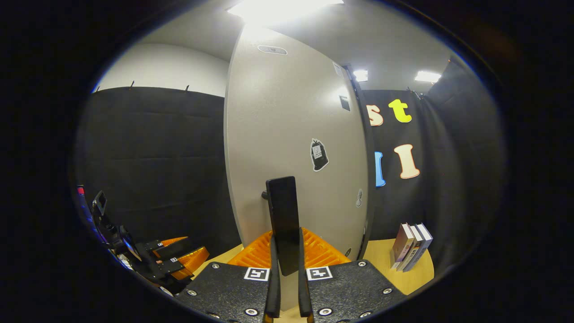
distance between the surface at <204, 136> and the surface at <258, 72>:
99.8 cm
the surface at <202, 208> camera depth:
87.9 cm
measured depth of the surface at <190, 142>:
87.5 cm
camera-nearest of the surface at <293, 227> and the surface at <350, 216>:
the surface at <293, 227>
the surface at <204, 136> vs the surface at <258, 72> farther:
the surface at <204, 136>
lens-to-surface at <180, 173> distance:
80.5 cm
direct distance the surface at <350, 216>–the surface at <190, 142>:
109.7 cm
